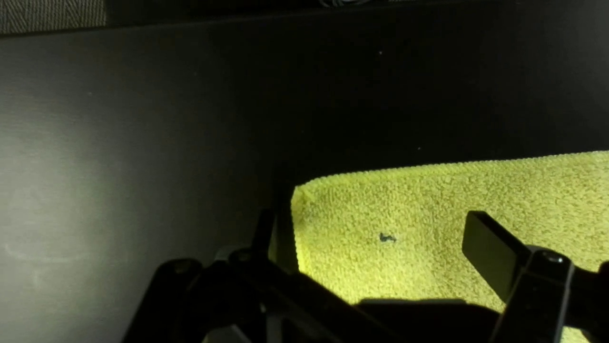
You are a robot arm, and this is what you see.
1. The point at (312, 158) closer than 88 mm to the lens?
No
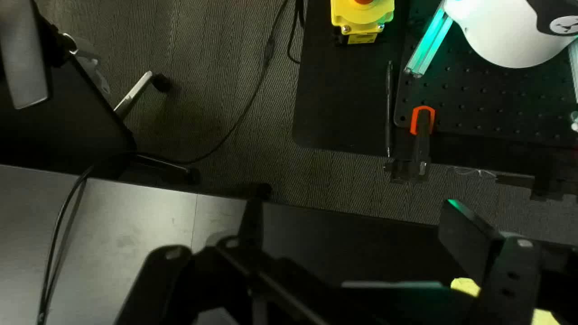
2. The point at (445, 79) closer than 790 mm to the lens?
Yes
